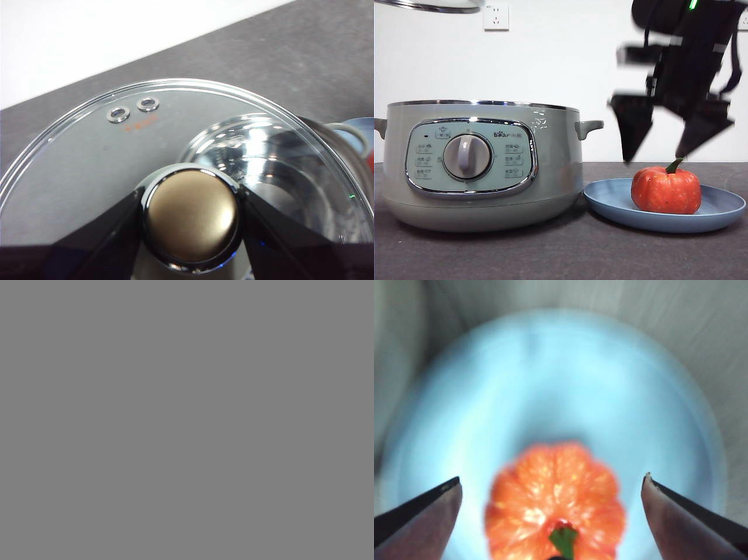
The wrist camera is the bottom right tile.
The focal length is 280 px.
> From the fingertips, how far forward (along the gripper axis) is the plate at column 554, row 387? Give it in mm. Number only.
77
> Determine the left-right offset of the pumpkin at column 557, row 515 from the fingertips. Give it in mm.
right 2
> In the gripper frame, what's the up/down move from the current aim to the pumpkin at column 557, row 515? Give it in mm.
down 16
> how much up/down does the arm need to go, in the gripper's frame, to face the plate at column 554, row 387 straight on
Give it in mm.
up 29
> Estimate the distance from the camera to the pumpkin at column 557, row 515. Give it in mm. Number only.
137
